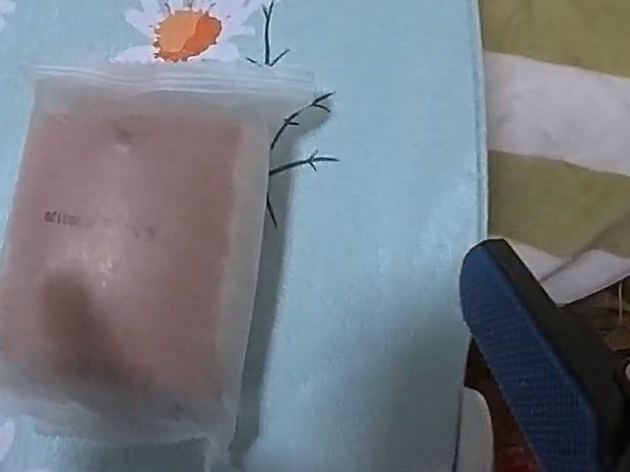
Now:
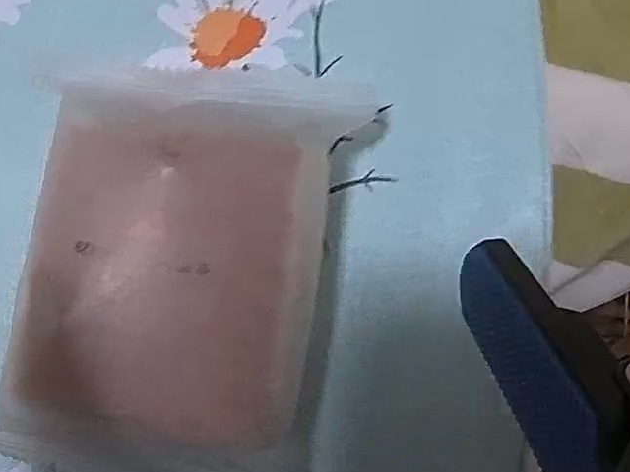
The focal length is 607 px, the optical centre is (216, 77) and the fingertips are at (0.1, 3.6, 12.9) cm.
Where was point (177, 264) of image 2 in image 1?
[131, 229]
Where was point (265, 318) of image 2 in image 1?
[210, 277]
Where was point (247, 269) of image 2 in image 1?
[193, 234]
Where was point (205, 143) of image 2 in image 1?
[155, 123]
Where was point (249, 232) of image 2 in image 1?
[194, 201]
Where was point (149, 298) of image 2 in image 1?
[108, 259]
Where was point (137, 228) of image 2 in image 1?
[97, 198]
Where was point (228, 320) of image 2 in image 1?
[178, 279]
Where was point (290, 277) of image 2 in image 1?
[232, 242]
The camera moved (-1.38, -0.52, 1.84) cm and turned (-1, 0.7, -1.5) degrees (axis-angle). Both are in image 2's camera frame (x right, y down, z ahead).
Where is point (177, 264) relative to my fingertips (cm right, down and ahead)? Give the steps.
Match in image 1: (131, 229)
Lens distortion: small
Without the rotation = (131, 229) rotated by (1, -0.7, 1.5) degrees = (120, 216)
Disparity in x = 120 - 177 = -57 px
Pixels from centre = 120 - 216 = -96 px
Depth = (focal length * move right - pixels from centre * move ahead) / disparity = (607 * (-1.38) - (-96) * 1.84) / (-57) = (-837.66 - (-176.64)) / (-57) = -661.02 / (-57) = 11.6 cm
Right of the camera = (x - centre x) * depth / focal length = (177 - 216) * 11.6 / 607 = -0.7 cm
Down from the camera = (y - centre y) * depth / focal length = (264 - 77) * 11.6 / 607 = 3.6 cm
From the fingertips = (right, down, depth) - fingertips = (-0.7, 3.6, 11.6) - (0.1, 3.6, 12.9) = (-0.8, 0.0, -1.3) cm
Between the fingers? yes
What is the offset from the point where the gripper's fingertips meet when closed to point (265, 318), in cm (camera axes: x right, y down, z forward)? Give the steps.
Match in image 1: (210, 277)
Lens distortion: large, but it has little effect on this depth
Without the rotation = (210, 277) rotated by (1, -0.7, 1.5) degrees = (198, 265)
Disparity in x = 198 - 265 = -67 px
Pixels from centre = 198 - 216 = -18 px
Depth = (focal length * move right - pixels from centre * move ahead) / disparity = (607 * (-1.38) - (-18) * 1.84) / (-67) = (-837.66 - (-33.12)) / (-67) = -804.54 / (-67) = 12.0 cm
Right of the camera: about 1.0 cm
Down from the camera: about 5.1 cm
From the fingertips = (right, down, depth) - fingertips = (1.0, 5.1, 12.0) - (0.1, 3.6, 12.9) = (0.9, 1.5, -0.9) cm
Between the fingers? maybe
